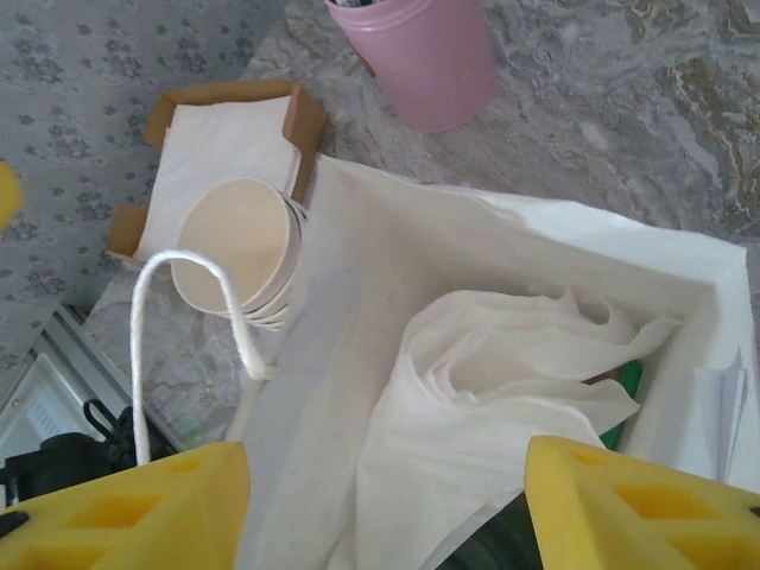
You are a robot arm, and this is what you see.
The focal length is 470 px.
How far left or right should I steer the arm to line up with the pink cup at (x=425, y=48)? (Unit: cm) right: 3 cm
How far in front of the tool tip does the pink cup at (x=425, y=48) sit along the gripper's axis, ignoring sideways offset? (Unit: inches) 13 in
